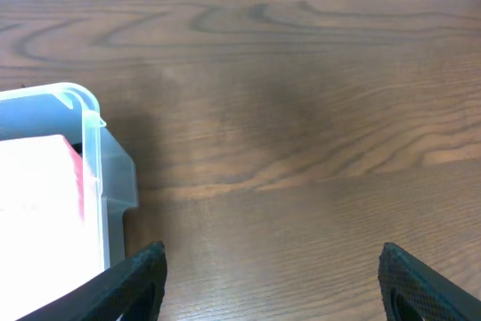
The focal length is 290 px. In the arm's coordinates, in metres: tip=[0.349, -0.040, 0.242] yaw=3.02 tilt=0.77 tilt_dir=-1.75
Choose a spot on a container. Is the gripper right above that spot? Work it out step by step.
Container: pixel (93, 134)
Where the gripper would land: (261, 263)
Error right in the image ~ -0.139 m
Error up in the image ~ 0.096 m
Image right, in the arm's axes = (cos(yaw), sin(yaw)) = (cos(3.02), sin(3.02)) = (-0.993, 0.121)
Image up, in the arm's axes = (-sin(yaw), cos(yaw)) = (-0.121, -0.993)
Move = error right * image right + error up * image up = -0.139 * (-0.993, 0.121) + 0.096 * (-0.121, -0.993) = (0.126, -0.112) m
Goal = tip + move = (0.349, -0.040) + (0.126, -0.112) = (0.475, -0.152) m
Distance to move = sqrt(0.126**2 + (-0.112)**2) = 0.169 m
Lined up (within 0.02 m)? 0.169 >= 0.02, so no
